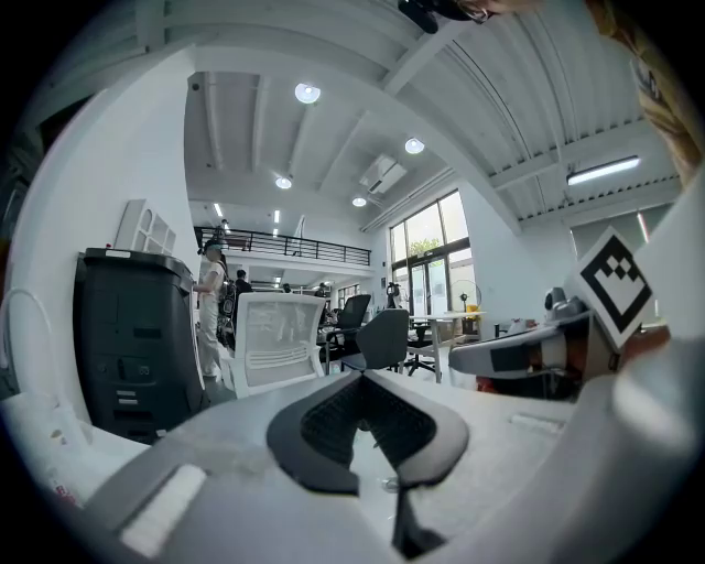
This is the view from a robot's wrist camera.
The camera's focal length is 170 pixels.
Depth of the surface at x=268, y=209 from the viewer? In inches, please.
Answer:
about 197.1in
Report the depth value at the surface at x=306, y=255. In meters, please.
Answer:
about 5.512m
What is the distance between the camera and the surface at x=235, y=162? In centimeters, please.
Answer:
about 387.0cm
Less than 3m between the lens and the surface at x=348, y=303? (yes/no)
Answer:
yes
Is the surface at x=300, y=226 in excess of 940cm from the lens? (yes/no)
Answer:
no
